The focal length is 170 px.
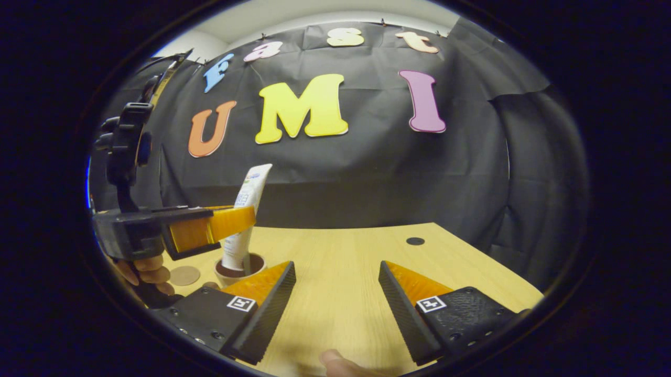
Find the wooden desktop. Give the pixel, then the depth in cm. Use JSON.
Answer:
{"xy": [341, 272], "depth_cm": 30.7}

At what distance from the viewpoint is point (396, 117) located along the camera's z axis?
0.508m

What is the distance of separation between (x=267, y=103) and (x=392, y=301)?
768mm

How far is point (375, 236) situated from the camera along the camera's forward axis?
477mm

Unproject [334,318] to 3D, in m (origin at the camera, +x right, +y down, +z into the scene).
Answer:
(-0.005, 0.207, 0.182)

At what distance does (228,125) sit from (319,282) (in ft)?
2.464

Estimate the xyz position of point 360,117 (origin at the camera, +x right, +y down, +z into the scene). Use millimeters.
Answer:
(81, -303, 531)

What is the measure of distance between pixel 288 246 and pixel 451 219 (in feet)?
1.942

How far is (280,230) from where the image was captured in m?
0.541

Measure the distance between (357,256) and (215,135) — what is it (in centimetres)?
78.9

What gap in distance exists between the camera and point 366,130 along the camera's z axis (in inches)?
20.93

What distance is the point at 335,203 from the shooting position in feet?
1.904

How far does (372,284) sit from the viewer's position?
0.856 ft

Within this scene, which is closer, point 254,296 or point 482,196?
point 254,296

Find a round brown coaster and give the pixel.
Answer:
(184, 276)

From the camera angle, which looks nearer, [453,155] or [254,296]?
[254,296]

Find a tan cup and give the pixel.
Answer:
(240, 268)

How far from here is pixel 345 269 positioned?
317mm

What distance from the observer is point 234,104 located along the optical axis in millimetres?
565

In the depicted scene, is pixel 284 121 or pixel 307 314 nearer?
pixel 307 314
